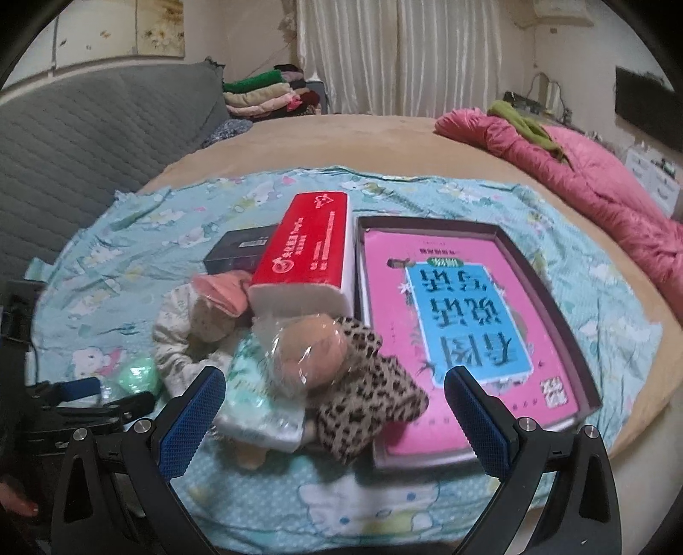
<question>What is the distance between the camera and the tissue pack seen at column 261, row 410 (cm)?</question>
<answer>13.5 cm</answer>
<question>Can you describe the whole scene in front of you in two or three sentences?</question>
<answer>My gripper is over a bed partly covered by a light blue patterned cloth, with a pile of items that includes a red and white box, a leopard-print cloth and something round in clear plastic. A pink board or book with large Chinese characters lies in a dark-edged tray or box to the right. Behind them are a stack of folded fabrics, a pink quilt and pale curtains.</answer>
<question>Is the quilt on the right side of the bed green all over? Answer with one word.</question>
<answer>No</answer>
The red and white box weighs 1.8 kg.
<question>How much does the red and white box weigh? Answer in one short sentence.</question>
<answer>The red and white box weighs 1.8 kg.</answer>
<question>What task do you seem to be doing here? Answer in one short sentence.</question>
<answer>I seem to be picking up or sorting a pile of assorted items on a bed.</answer>
